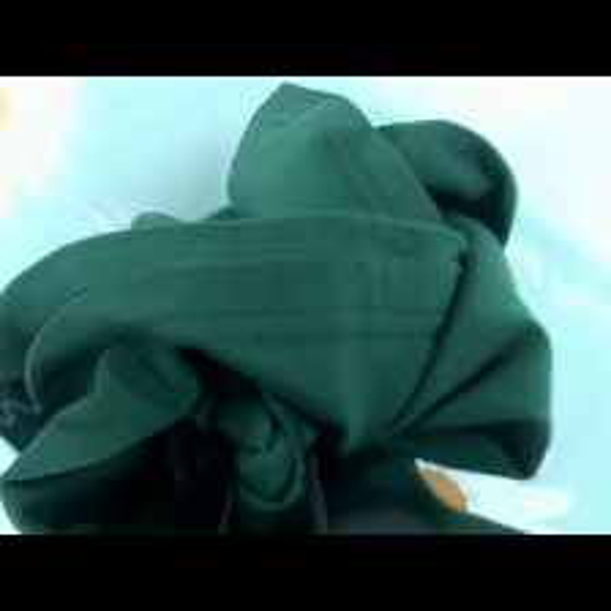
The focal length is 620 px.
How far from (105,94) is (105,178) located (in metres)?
0.044

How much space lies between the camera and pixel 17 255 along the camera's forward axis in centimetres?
35.1

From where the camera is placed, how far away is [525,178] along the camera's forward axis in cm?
28.2

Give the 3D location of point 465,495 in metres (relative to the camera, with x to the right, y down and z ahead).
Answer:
(0.092, 0.072, 0.289)

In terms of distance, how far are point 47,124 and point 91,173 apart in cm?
3.9

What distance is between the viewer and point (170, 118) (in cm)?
32.3

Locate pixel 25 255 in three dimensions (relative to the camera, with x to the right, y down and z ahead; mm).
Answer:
(-134, -47, 351)

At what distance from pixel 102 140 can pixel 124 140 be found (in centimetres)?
1.3

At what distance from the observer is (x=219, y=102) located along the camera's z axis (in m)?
0.315

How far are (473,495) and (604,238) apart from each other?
0.129m

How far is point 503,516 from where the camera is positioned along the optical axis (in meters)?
0.284

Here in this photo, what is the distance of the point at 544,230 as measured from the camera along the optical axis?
284 mm

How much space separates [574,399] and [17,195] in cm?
30.3

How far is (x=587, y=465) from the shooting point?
10.51 inches

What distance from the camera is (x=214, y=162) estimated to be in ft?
1.040

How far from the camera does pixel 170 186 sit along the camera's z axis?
32.4cm

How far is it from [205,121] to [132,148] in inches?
1.70

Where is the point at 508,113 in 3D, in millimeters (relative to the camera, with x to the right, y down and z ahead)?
(114, -106, 294)
